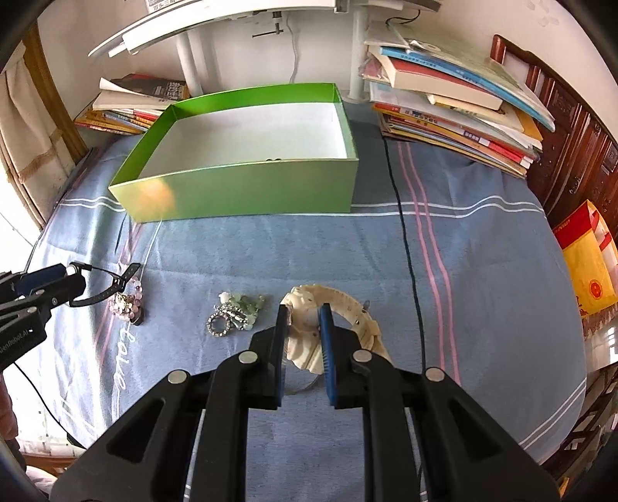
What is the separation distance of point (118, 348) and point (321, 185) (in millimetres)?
269

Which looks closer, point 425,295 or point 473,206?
point 425,295

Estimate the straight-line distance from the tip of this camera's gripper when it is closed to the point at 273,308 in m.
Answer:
0.078

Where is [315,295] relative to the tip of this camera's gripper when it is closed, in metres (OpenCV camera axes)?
(0.004, -0.011, 0.007)

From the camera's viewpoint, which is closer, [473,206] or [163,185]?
[163,185]

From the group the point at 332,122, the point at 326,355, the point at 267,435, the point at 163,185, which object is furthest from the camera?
the point at 332,122

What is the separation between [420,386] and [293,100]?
378mm

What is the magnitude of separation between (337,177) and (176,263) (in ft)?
0.606

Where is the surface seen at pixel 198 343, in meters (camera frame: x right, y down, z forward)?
(-0.095, 0.082, 0.184)

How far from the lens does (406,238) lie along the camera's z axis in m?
0.232

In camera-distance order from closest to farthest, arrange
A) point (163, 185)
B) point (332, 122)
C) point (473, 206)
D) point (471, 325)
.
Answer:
point (471, 325), point (163, 185), point (473, 206), point (332, 122)

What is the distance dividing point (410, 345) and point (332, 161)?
17.1 cm

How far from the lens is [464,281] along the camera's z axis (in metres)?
0.202

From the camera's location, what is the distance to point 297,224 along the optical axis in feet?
0.805

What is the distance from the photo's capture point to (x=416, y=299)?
200 millimetres

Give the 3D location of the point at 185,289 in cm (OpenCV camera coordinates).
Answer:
(-11.9, 3.7, 21.1)

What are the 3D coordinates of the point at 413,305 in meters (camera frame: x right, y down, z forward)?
(0.098, 0.049, 0.196)

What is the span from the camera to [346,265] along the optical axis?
0.220 meters

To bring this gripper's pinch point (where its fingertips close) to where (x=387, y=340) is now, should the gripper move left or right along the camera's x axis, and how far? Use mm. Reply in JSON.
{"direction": "right", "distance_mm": 68}

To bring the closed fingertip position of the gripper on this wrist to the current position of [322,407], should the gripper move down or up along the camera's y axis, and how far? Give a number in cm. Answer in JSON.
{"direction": "down", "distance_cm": 8.6}

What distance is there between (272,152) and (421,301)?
0.263 metres

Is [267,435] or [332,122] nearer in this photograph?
[267,435]

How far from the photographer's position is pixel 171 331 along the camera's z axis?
0.619 feet

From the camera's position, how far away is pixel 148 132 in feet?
0.822

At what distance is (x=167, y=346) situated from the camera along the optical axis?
181 mm

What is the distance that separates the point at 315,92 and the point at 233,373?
0.367m

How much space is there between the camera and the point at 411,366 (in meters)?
0.168
